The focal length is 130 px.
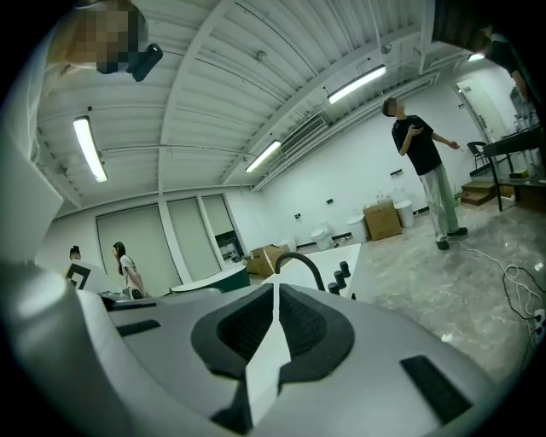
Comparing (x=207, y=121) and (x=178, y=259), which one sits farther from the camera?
(x=178, y=259)

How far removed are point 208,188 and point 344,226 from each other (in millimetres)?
3853

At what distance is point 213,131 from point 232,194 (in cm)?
216.6

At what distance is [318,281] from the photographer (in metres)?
0.413

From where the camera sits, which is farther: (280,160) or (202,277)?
(280,160)

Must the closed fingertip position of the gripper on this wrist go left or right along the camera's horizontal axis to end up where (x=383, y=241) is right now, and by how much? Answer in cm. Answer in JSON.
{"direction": "right", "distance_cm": 187.1}

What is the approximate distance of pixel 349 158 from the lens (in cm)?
268.1

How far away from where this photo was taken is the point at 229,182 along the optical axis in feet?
11.946

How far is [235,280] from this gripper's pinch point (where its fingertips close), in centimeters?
201.6

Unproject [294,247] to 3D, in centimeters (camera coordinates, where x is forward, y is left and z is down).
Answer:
(391.3, -58.6, 84.8)

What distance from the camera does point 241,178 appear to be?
3883 millimetres

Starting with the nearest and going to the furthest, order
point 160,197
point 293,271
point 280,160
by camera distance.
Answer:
point 293,271
point 160,197
point 280,160

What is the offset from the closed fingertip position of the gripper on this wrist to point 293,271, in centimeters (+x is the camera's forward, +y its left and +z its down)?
(115.7, -19.3, 48.3)

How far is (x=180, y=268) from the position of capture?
2.299m

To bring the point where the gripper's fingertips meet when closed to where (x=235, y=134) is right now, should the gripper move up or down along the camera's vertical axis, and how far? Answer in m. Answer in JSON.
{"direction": "up", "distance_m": 1.665}

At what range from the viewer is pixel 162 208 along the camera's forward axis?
7.797ft

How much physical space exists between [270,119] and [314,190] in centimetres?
213.4

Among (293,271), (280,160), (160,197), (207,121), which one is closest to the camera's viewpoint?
(293,271)

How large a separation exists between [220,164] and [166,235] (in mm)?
2050

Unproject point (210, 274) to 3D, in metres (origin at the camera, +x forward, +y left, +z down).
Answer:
(2.808, 1.601, 1.335)

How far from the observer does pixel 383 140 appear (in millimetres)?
2082

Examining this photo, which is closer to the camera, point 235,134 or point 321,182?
point 235,134

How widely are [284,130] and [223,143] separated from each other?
134.6cm

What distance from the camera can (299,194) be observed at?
3.767 m

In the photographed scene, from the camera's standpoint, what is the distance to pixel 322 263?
1.148m

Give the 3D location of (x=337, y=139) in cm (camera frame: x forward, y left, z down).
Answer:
(274.1, -154.3, -201.5)

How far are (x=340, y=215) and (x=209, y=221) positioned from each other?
348.9cm
